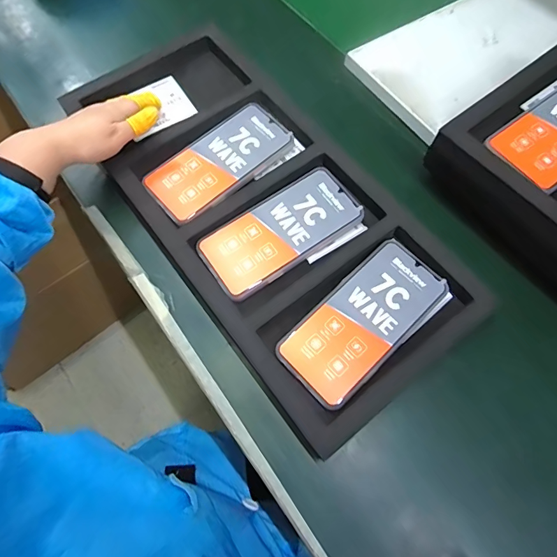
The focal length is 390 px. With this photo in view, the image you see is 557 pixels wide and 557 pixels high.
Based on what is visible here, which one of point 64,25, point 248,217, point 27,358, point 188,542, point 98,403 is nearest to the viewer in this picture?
point 188,542

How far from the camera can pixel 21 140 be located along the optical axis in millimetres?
357

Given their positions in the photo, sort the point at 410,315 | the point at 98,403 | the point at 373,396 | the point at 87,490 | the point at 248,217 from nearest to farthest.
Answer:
the point at 87,490
the point at 373,396
the point at 410,315
the point at 248,217
the point at 98,403

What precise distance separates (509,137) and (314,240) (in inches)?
8.43

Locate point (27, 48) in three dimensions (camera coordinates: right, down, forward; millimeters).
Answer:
(-346, -317, 543)

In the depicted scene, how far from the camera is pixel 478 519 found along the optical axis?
0.342 m

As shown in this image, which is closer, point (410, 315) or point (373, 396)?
point (373, 396)

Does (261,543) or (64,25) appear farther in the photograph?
(64,25)

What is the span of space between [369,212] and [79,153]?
293mm

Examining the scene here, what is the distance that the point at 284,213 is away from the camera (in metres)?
0.411

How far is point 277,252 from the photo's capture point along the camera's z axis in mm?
395

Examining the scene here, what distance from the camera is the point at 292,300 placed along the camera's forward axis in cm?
36.8

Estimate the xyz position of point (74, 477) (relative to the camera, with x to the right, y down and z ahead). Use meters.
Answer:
(-0.119, 0.116, 0.230)

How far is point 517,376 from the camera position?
39.6 cm

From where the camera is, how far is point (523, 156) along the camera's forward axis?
0.377m

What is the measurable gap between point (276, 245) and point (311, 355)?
0.116 m

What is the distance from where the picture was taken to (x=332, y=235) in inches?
15.89

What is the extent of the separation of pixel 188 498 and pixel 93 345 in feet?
2.996

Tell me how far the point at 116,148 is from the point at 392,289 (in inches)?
12.16

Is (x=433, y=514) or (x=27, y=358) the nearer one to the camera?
(x=433, y=514)

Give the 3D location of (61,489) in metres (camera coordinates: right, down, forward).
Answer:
(-0.121, 0.118, 0.220)

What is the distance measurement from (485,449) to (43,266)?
82.8 cm

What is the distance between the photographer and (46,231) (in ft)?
1.209
